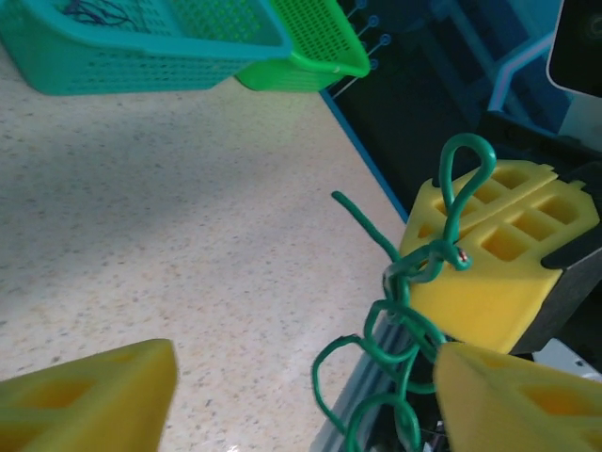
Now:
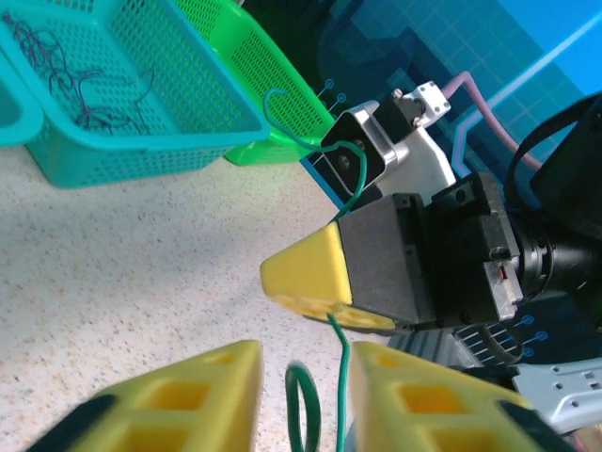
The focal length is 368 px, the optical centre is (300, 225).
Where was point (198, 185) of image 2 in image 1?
[205, 106]
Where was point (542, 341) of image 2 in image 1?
hidden
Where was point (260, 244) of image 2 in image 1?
[269, 180]
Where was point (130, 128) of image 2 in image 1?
[128, 29]
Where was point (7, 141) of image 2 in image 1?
out of view
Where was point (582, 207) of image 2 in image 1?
moved
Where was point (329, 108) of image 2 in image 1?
[359, 33]
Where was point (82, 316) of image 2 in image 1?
[66, 244]
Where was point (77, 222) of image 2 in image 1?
[62, 135]
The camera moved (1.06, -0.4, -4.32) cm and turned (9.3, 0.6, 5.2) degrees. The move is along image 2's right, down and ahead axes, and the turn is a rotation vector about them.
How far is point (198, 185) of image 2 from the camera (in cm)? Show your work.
In image 1: (205, 106)
Lens distortion: small
Without the rotation = (205, 106) rotated by (-9.3, -0.6, -5.2) degrees = (197, 178)
Shift in y = 178 − 185 = -7 px, too small to triangulate
Depth ≈ 47.8 cm
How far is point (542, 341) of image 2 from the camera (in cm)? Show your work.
In image 1: hidden, so can't triangulate
Depth ≈ 64.7 cm
